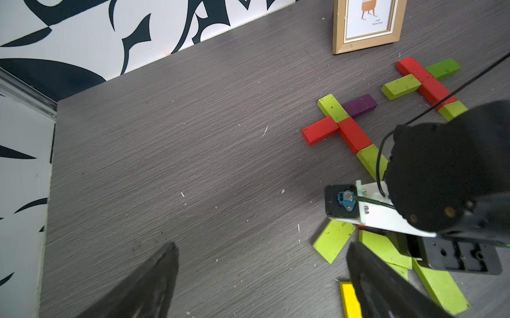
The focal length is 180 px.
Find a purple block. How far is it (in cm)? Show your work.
Position in the image: (364, 104)
Edge pixels: (346, 111), (374, 100)
Size in the image = √((374 - 346)² + (111 - 100)²) = 30 px
Physical size ≈ 5.7 cm
Distance = focal length × physical size / size in the image = 180 × 5.7 / 30 = 34.2 cm
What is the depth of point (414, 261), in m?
0.231
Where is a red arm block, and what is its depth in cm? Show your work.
Position in the image: (433, 89)
Edge pixels: (402, 60), (441, 99)
Size in the image = √((441 - 402)² + (99 - 60)²) = 55 px
Physical size ≈ 10.4 cm
Distance = focal length × physical size / size in the image = 180 × 10.4 / 55 = 34.0 cm
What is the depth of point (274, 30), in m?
0.487
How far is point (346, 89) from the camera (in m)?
0.369
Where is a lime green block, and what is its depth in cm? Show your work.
Position in the image: (443, 290)
Edge pixels: (427, 292), (451, 277)
Size in the image = √((451 - 427)² + (292 - 277)²) = 28 px
Physical size ≈ 3.3 cm
Distance = focal length × physical size / size in the image = 180 × 3.3 / 28 = 21.2 cm
